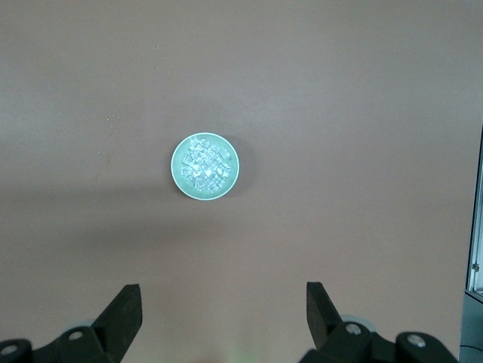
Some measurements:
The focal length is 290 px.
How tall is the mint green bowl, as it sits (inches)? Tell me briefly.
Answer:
The mint green bowl stands 1.5 in high.
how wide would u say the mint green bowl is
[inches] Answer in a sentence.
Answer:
The breadth of the mint green bowl is about 5.4 in.
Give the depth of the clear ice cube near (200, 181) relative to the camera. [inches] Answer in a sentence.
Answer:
From the lens, the clear ice cube near (200, 181) is about 24.1 in away.
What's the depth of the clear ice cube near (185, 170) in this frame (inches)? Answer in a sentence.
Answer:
The distance from the camera to the clear ice cube near (185, 170) is 23.9 in.
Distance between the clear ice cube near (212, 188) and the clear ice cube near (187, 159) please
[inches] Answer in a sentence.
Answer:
Between the clear ice cube near (212, 188) and the clear ice cube near (187, 159), the distance is 3.1 in.
